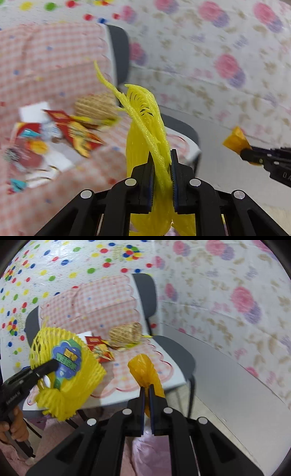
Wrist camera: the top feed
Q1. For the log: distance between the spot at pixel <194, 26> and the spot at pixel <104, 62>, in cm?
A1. Around 42.7 cm.

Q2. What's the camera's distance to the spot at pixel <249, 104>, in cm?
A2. Maybe 49.9 cm.

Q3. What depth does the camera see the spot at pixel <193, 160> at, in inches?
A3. Around 13.3 in.

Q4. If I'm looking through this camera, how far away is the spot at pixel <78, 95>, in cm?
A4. Around 46.2 cm.

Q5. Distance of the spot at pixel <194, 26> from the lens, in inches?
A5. 21.0 in, roughly.

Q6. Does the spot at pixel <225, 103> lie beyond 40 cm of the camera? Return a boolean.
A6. true

